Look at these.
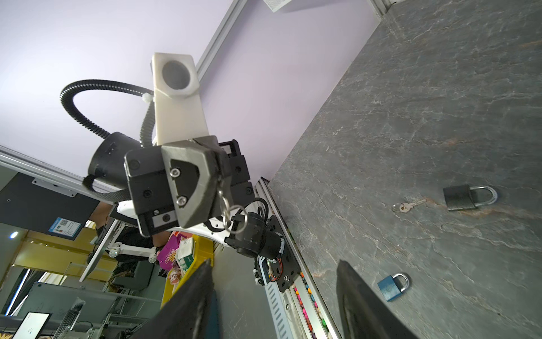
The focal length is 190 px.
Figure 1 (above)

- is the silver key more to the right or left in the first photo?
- Right.
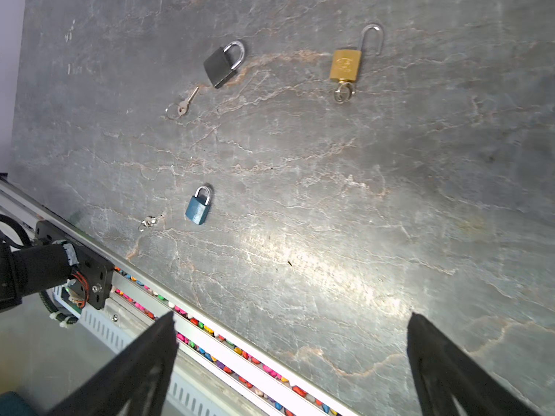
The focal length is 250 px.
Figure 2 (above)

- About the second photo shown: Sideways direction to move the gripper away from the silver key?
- Right.
